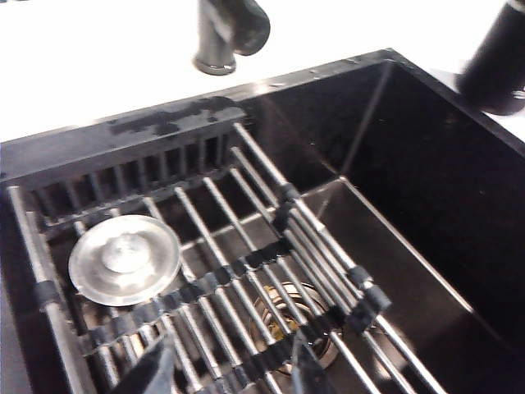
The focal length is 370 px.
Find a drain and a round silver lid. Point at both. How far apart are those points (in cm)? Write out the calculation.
Drain: at (325, 349), depth: about 43.9 cm
Round silver lid: at (125, 260), depth: about 30.0 cm
Offset across the image: about 22.2 cm
Depth offset = 43.9 - 30.0 = 13.9 cm
Straight-line distance = sqrt(offset across the image^2 + depth offset^2) = sqrt(22.2^2 + 13.9^2) = 26.2 cm
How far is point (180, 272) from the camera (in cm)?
32.9
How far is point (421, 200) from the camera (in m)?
0.500
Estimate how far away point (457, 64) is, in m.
0.497
